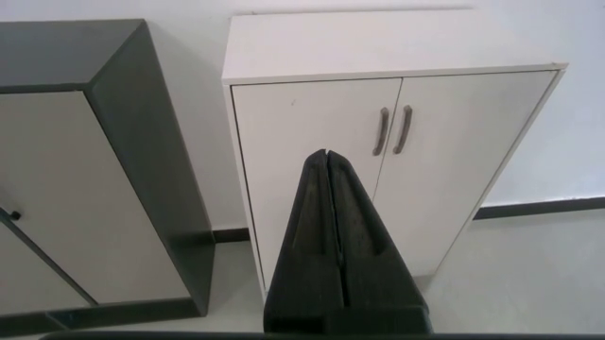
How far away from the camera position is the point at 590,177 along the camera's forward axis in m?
1.062

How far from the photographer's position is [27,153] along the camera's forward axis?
1.442 feet

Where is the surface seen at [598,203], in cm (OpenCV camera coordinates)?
(113.7, 11.7, 115.8)

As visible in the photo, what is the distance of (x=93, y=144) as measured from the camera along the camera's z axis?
44.3 cm

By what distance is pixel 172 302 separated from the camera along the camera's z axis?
2.580 ft

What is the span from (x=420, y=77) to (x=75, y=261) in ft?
2.411

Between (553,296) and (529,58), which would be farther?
(553,296)

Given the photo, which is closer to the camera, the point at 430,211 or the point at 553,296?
the point at 430,211

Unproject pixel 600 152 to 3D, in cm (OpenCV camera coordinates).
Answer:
(96.7, -6.7, 97.8)

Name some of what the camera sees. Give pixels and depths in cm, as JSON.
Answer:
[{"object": "handles", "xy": [383, 130], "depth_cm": 47.9}, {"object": "dark cabinet", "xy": [142, 142], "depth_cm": 53.6}]

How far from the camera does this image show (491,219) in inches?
43.48

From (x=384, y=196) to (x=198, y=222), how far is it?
52.9 cm

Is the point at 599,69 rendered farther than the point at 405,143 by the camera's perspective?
Yes

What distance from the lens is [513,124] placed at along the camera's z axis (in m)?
0.515

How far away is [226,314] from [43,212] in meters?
0.539

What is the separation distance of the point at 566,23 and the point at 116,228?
1.041 metres

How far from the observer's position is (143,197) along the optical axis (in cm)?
53.4

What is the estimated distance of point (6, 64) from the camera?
1.382ft
